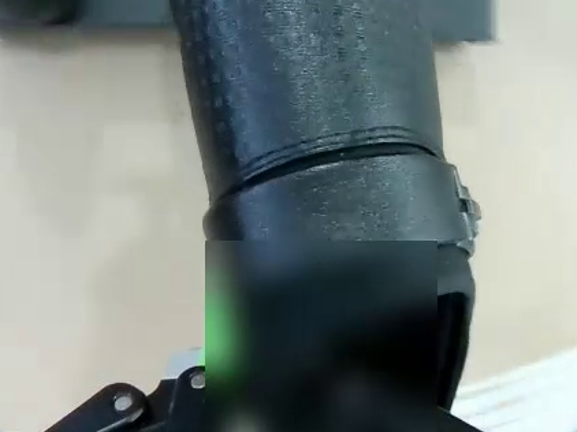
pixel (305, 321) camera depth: 9.5cm
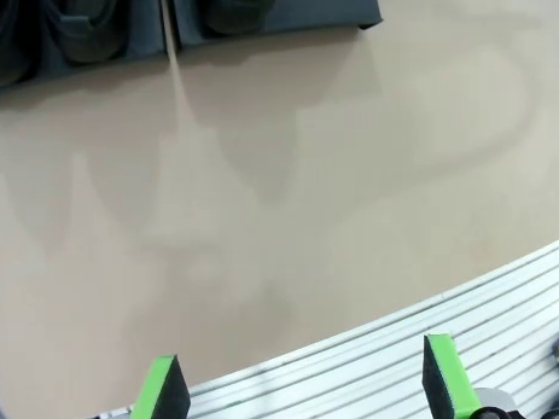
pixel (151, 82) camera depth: 44.6cm
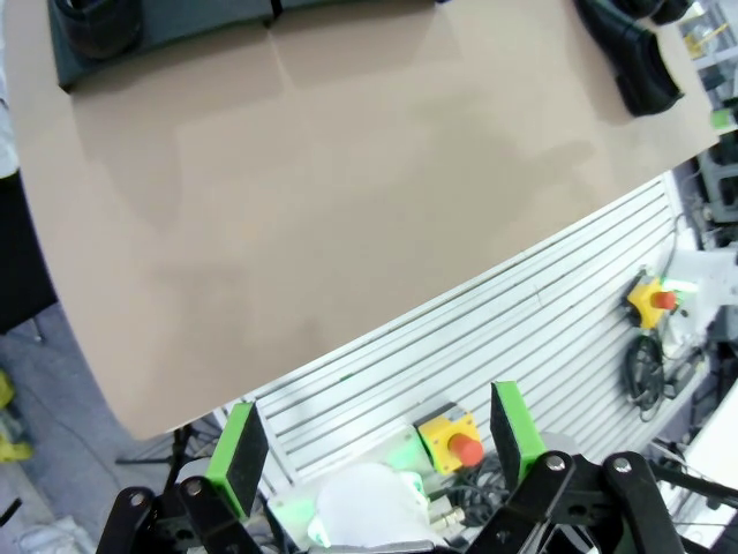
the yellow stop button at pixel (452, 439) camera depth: 55.4cm
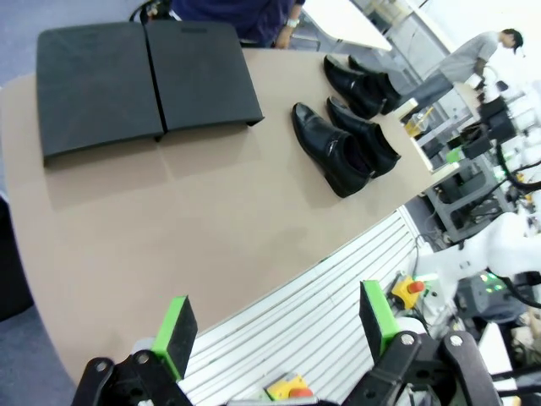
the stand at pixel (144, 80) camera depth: 48.6cm
